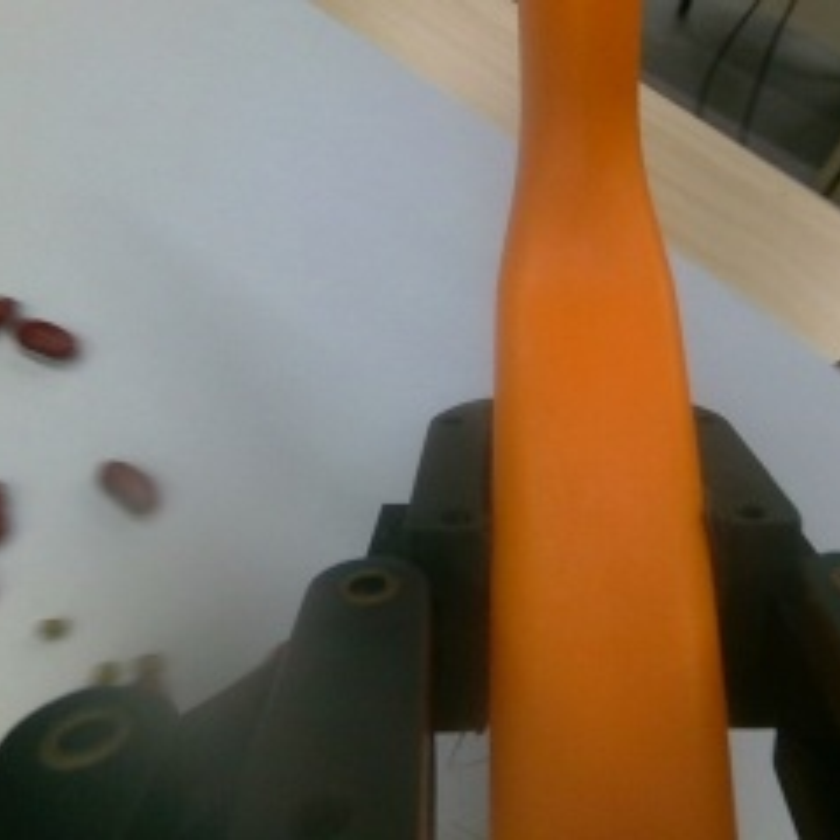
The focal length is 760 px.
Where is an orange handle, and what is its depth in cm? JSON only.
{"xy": [607, 677], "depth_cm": 7.0}
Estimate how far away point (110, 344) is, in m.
0.19
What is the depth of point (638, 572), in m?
0.07
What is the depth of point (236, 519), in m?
0.17
